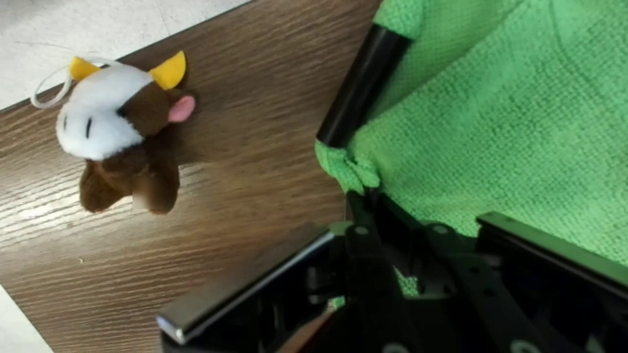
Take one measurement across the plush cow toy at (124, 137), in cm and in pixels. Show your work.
Actual span ≈ 5.8 cm
Opposite edges: (123, 197), (127, 64)
Apparent span = sqrt((127 - 123)^2 + (197 - 64)^2) = 133 px
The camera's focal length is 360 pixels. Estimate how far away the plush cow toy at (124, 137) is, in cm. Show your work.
Depth = focal length * actual span / apparent span = 360 * 5.8 / 133 = 15.7 cm
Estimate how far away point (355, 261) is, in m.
0.101
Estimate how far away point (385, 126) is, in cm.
14.8
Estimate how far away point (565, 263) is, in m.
0.099
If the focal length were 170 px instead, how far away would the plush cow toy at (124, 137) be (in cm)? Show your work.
Depth = focal length * actual span / apparent span = 170 * 5.8 / 133 = 7.4 cm
